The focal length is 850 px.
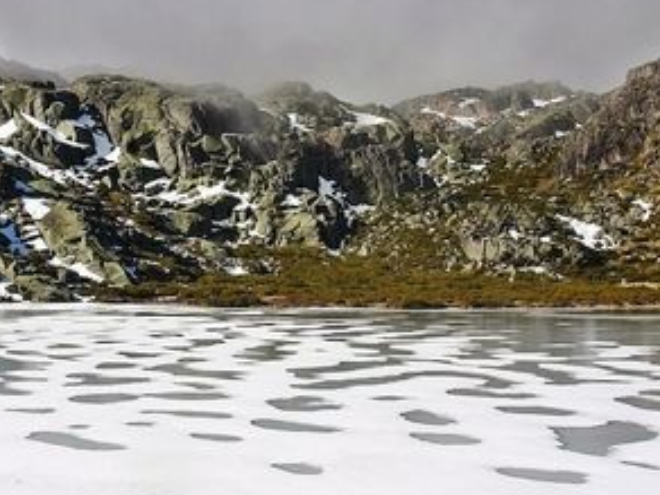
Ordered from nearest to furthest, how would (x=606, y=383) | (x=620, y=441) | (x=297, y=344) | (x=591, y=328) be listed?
(x=620, y=441) → (x=606, y=383) → (x=297, y=344) → (x=591, y=328)

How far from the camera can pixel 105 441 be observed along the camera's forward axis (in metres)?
14.3

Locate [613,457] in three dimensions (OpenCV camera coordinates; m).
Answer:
(4.37, 3.25, 13.54)

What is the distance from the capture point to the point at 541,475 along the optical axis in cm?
1235

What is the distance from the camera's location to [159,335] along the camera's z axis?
40.3 metres

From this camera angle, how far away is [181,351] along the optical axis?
31663mm

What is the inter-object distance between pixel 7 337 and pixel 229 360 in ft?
49.6

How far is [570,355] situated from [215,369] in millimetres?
12650

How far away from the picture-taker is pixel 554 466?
42.4 ft

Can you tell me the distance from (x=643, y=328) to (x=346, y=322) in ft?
57.6

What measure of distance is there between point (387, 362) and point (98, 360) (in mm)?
9460

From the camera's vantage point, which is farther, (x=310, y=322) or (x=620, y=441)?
(x=310, y=322)

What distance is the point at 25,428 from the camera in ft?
50.9

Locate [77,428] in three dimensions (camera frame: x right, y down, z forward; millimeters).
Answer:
(-4638, 3326, 15615)

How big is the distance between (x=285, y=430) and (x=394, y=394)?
5.43 metres

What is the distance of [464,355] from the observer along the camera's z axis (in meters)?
30.2

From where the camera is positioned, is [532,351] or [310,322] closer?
[532,351]

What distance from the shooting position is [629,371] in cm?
2503

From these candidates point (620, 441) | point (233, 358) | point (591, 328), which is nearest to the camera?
point (620, 441)

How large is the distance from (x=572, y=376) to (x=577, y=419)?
24.0ft

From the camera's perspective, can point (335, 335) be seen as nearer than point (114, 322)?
Yes

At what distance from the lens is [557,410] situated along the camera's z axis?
59.2 ft

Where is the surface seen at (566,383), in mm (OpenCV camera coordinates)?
(6076, 3501, 22494)
